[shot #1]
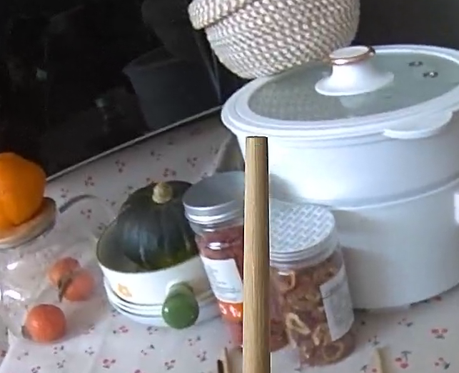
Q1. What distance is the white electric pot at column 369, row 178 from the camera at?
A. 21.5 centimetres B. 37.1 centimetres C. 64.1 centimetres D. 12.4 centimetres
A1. B

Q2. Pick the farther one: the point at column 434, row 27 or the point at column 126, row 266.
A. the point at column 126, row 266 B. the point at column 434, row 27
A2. B

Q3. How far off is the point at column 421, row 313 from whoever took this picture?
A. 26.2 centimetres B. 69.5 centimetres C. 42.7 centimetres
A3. C

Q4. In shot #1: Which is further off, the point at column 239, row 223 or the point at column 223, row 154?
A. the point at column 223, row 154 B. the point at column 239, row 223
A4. A

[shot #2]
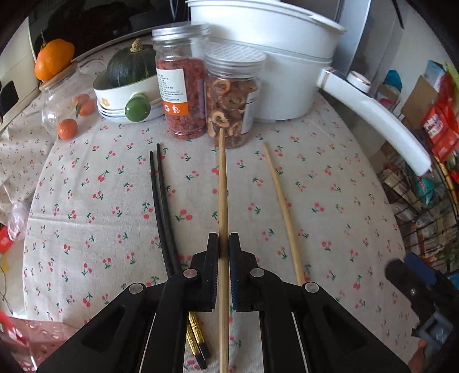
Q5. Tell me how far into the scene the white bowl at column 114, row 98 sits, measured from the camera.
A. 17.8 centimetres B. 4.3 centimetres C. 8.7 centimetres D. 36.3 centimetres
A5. A

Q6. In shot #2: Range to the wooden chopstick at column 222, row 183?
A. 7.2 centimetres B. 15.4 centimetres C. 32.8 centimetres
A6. B

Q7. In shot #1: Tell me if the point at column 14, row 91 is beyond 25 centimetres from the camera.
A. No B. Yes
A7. B

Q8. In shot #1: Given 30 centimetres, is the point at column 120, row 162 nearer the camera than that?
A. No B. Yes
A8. A

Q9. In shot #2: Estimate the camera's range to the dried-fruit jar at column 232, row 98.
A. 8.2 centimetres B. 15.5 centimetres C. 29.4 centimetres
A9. B

